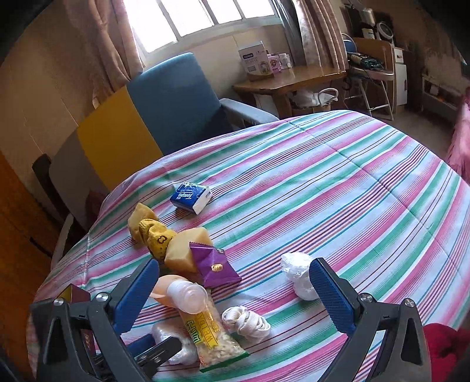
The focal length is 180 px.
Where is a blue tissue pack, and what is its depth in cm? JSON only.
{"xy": [191, 197], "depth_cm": 32.0}
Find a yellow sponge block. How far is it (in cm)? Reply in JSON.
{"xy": [185, 250], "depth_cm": 21.9}
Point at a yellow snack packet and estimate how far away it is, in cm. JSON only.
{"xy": [211, 338], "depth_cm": 15.2}
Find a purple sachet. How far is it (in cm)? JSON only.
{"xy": [214, 264], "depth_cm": 19.8}
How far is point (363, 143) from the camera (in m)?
0.293
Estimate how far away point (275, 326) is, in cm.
16.3
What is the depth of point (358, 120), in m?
0.348
